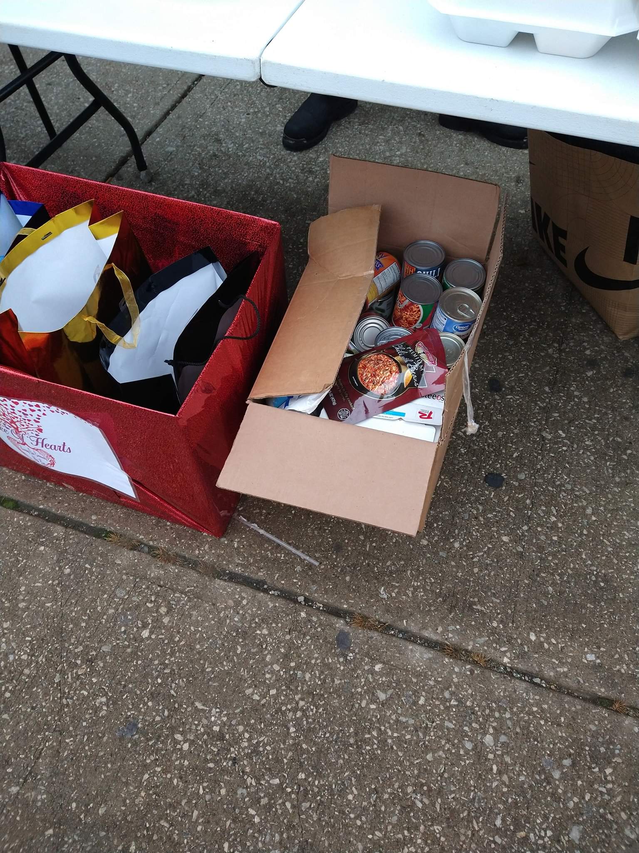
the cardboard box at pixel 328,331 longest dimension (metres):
0.50
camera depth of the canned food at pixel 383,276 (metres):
1.28
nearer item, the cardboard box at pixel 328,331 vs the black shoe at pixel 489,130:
cardboard box
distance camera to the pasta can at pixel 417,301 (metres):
1.26
